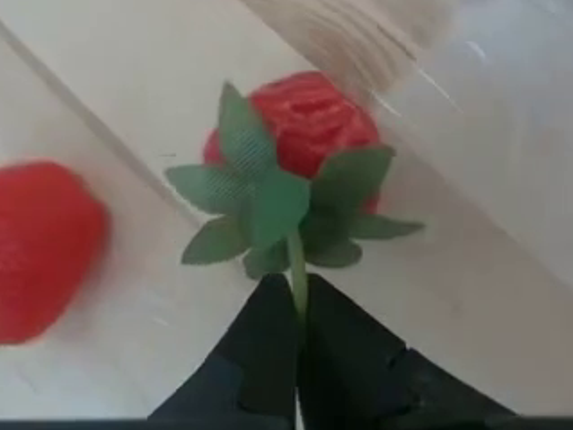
Prompt: Identify the one closer to the camera: the spot at <255, 380> or the strawberry located at <291, 139>.
Response: the spot at <255, 380>

Prompt: Is the spot at <153, 294> nearer the camera than the spot at <304, 166>, or is it the reverse?
Response: the spot at <304, 166>

Prompt: Tell me the distance between the camera and the spot at <309, 286>. Report lengths in centimeters. A rough figure will do.
Response: 10 centimetres

Prompt: Would you say the spot at <63, 22> lies more than 6.2 centimetres from where the camera is? Reply YES or NO.
Response: YES

Prompt: I'm wondering how far the spot at <309, 286> is from the strawberry located at <291, 139>. Report lengths in centimeters. A rough figure will do.
Response: 3 centimetres

Prompt: Work out how far the spot at <491, 126> is from the camera's viewpoint. Report lengths in centimeters. A rough figure will do.
Response: 11 centimetres

